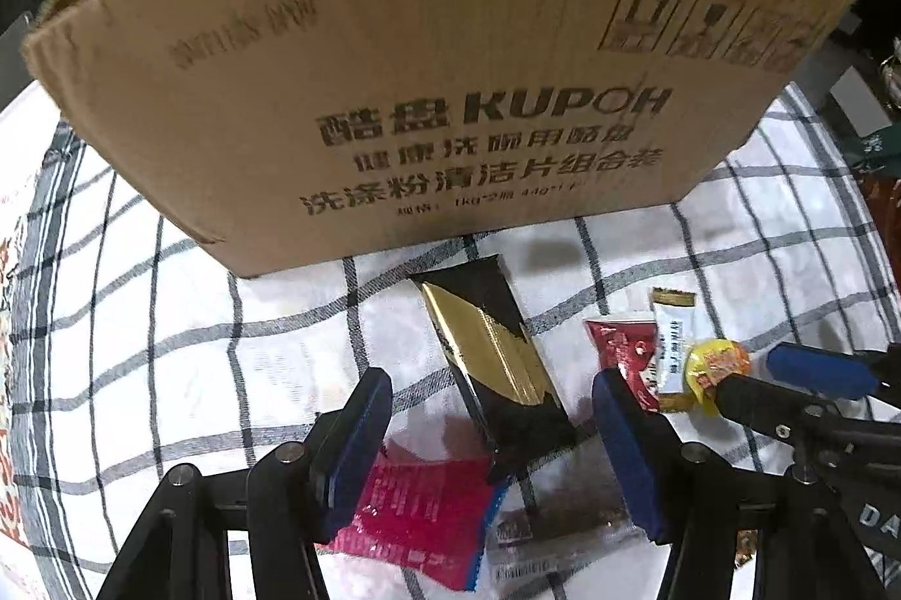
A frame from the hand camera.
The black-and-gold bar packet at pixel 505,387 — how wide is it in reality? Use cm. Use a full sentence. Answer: The black-and-gold bar packet at pixel 505,387 is roughly 3.3 centimeters across.
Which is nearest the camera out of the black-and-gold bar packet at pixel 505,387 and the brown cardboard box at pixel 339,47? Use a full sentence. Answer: Comparing the black-and-gold bar packet at pixel 505,387 with the brown cardboard box at pixel 339,47, the nearer to the camera is the brown cardboard box.
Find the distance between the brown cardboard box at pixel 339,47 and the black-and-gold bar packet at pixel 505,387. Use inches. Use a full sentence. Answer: The brown cardboard box at pixel 339,47 and the black-and-gold bar packet at pixel 505,387 are 4.9 inches apart.
